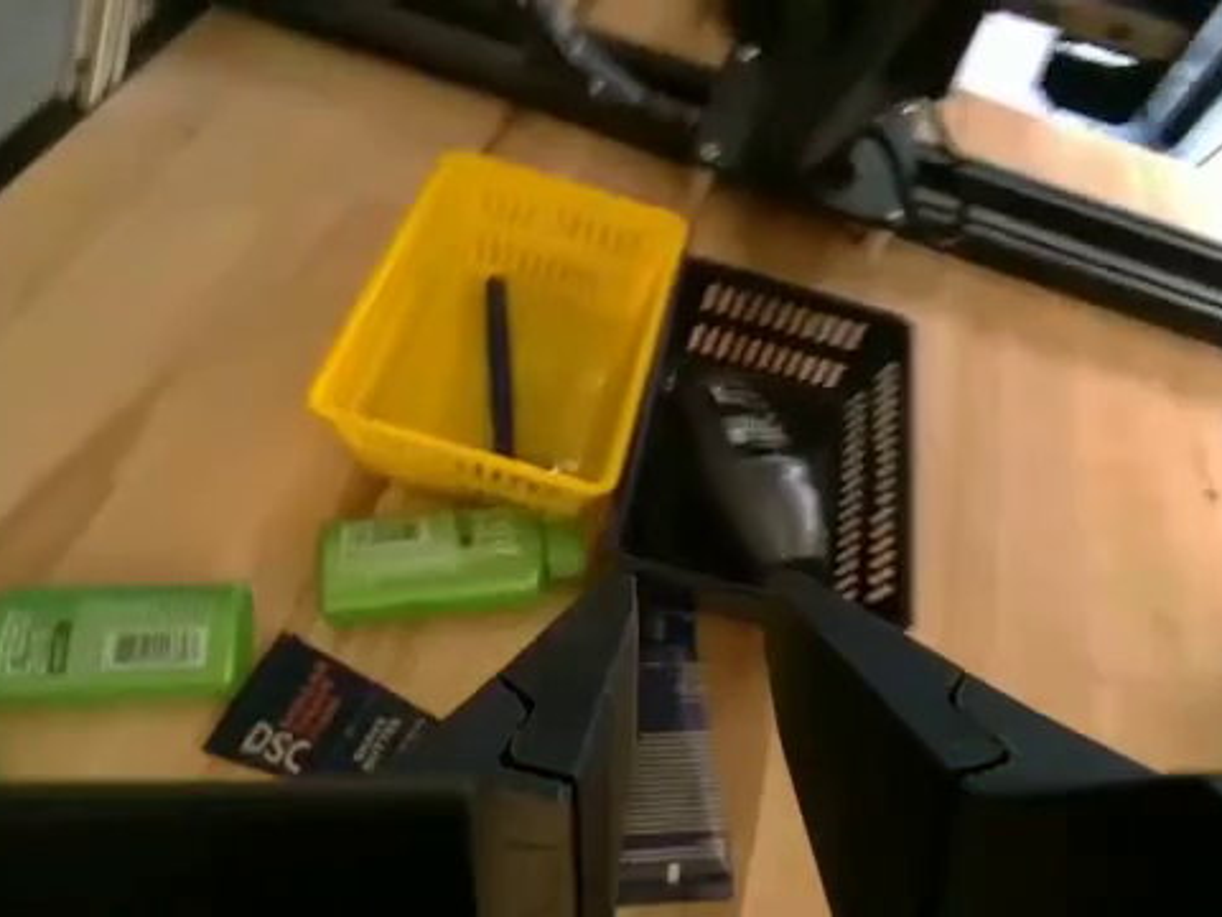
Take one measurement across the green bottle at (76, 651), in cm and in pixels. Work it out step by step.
Actual span: about 3.5 cm
Edges: (76, 589), (76, 699)
Span in pixels = 699 - 589 = 110 px
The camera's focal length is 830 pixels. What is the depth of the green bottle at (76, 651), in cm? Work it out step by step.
Distance from the camera = focal length * actual span / span in pixels = 830 * 3.5 / 110 = 26.4 cm
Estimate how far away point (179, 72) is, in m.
0.444
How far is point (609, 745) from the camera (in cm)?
7.5
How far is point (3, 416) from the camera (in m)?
0.321
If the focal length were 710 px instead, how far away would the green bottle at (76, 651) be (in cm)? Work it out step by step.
Distance from the camera = focal length * actual span / span in pixels = 710 * 3.5 / 110 = 22.6 cm
